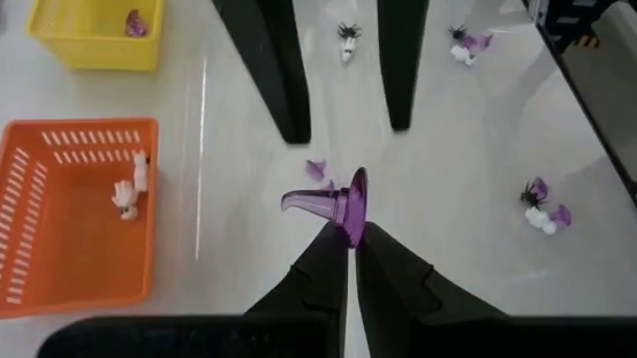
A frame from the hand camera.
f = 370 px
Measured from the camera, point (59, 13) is 37.9 cm away.
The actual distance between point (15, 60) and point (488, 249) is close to 52.7 cm.
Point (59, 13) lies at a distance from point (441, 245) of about 45.7 cm.
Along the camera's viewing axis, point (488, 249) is 37.8 cm out.
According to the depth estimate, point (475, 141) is 43.8 cm from the camera.
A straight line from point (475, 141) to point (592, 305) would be 20.4 cm long.
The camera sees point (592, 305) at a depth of 37.0 cm.
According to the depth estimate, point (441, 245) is 37.0 cm from the camera.
